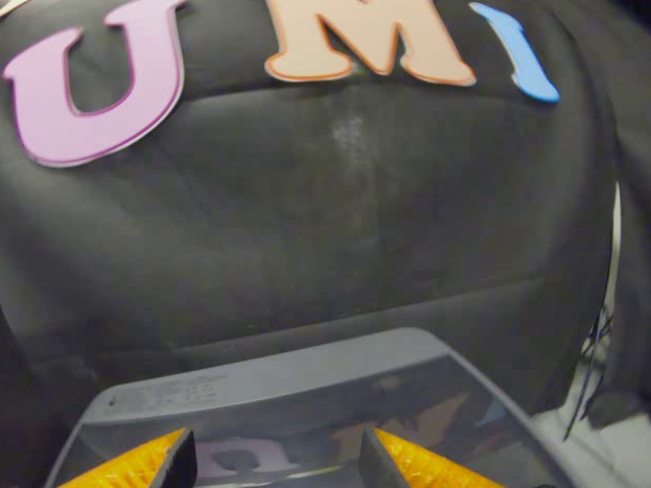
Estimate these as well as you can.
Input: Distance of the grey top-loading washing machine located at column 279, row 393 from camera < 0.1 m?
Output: no
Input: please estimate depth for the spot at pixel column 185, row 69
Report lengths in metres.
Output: The distance from the camera to the spot at pixel column 185, row 69 is 0.355 m.
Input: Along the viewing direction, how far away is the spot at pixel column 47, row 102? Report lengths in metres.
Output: The distance between the lens and the spot at pixel column 47, row 102 is 0.320 m.
